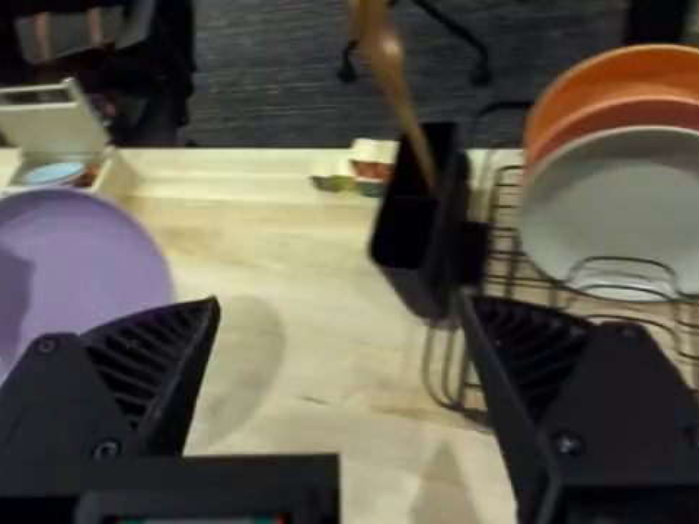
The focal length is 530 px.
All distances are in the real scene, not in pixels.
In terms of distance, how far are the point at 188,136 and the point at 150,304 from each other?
6.289 feet

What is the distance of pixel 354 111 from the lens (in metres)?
1.98

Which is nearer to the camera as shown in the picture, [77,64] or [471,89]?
[77,64]

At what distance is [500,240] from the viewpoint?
0.55 metres

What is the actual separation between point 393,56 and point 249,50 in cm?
213.3

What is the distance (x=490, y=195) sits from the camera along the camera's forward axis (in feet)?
1.90

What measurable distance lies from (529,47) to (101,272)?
1937 mm

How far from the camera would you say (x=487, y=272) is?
0.54 meters

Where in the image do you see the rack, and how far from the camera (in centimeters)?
(682, 323), 45.8 centimeters

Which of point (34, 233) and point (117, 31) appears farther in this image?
point (117, 31)

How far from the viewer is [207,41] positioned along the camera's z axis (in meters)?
2.51

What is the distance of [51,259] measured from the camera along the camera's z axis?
1.358 ft

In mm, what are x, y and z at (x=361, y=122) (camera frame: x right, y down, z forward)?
(44, -508, 1937)

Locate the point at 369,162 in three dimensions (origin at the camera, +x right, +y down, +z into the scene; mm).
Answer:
(21, -108, 573)

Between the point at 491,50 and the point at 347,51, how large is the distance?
0.54m

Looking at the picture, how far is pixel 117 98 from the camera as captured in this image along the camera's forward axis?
1.43 metres

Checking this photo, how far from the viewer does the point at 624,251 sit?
0.46 m
